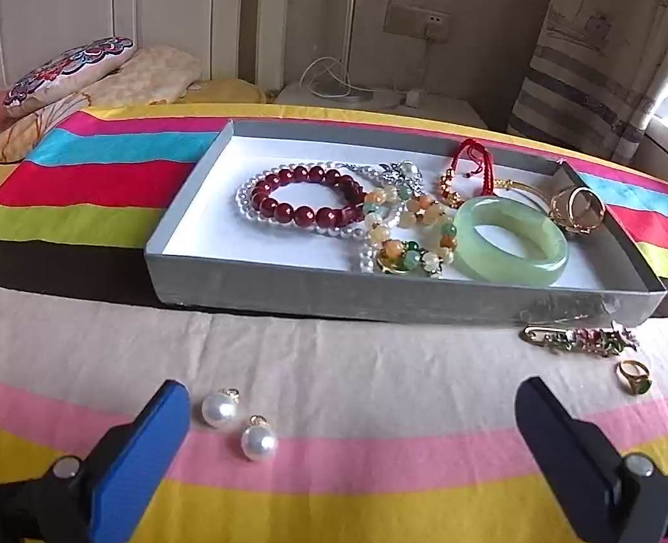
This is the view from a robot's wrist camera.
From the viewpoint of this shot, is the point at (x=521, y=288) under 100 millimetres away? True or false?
False
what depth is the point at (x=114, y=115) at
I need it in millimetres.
385 millimetres
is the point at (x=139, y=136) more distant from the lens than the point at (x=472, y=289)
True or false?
True
